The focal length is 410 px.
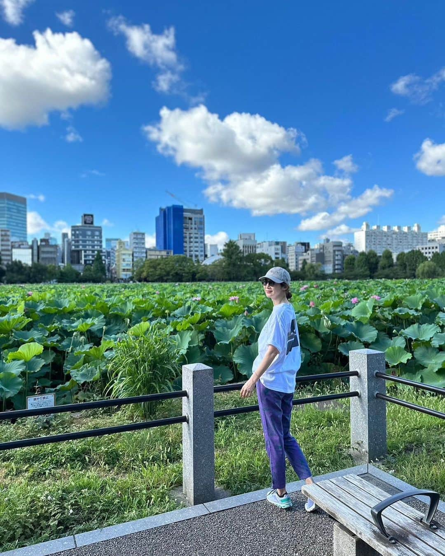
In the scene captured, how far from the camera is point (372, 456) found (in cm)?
334

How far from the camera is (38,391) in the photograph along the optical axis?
225 inches

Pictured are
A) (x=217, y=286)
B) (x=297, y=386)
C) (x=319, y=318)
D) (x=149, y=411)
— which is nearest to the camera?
(x=149, y=411)

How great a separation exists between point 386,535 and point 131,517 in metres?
1.63

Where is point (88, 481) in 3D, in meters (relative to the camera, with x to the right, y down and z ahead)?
(-0.98, 1.49, 3.01)

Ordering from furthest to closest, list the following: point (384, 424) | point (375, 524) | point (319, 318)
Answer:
point (319, 318) → point (384, 424) → point (375, 524)

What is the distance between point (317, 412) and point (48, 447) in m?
2.68

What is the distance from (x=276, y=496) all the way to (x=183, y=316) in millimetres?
5102

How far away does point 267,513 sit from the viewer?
2.59 m

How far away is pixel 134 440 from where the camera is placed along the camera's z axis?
3.73 meters

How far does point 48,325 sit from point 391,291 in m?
9.09

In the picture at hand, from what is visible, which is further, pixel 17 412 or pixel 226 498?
pixel 226 498

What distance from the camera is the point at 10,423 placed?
4633 millimetres

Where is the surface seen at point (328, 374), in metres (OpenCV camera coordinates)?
(0.83, 0.76, 3.24)

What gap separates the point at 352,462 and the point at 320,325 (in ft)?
11.4

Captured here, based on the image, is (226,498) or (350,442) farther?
(350,442)

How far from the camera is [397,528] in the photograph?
173 centimetres

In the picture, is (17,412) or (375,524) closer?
(375,524)

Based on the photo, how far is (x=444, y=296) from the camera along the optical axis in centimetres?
835

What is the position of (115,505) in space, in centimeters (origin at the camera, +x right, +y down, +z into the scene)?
(-72, 153, 276)

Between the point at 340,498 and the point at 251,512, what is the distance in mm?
828

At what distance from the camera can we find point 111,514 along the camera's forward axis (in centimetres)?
270

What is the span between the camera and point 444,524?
242 cm
